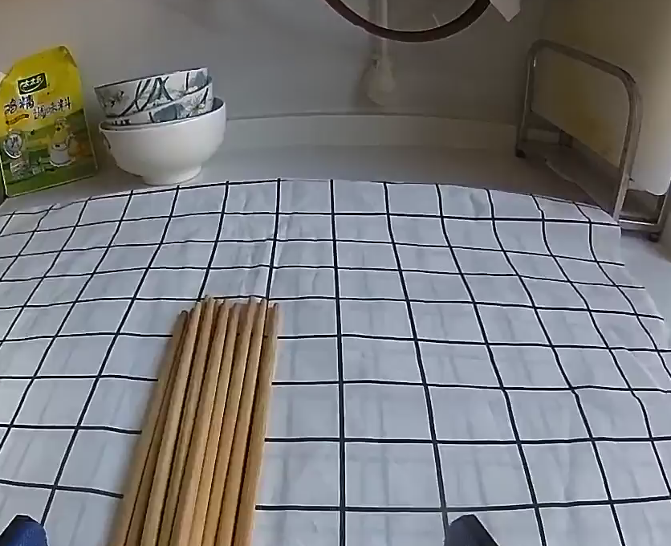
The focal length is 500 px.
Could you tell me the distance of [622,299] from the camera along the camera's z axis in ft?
1.142

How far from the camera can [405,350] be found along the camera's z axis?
286mm

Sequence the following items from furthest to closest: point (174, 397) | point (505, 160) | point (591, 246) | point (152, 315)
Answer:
point (505, 160) → point (591, 246) → point (152, 315) → point (174, 397)

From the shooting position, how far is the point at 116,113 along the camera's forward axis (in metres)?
0.431

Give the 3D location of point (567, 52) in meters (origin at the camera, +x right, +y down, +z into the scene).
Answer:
(0.264, -0.259, 0.472)

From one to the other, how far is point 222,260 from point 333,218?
0.103 meters

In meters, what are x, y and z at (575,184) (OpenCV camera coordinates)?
(0.270, -0.113, 0.506)

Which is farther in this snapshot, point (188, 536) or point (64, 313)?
point (64, 313)

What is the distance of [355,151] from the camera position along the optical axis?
586mm

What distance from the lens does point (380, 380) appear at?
10.40 inches

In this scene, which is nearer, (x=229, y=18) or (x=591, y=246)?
(x=591, y=246)

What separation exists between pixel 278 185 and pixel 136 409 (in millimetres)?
254

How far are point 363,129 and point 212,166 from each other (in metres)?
0.189

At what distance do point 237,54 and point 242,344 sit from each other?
1.319 ft

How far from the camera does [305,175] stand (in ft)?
1.694

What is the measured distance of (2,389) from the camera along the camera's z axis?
0.807 ft

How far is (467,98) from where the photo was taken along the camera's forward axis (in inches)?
23.22

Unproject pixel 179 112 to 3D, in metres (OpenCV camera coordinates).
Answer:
(-0.140, -0.160, 0.443)

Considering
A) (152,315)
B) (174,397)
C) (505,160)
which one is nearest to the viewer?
(174,397)

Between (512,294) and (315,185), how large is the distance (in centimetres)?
19.1

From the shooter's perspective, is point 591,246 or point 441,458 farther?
point 591,246

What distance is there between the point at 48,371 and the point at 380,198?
29.5 centimetres

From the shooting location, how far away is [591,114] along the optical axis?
0.458m
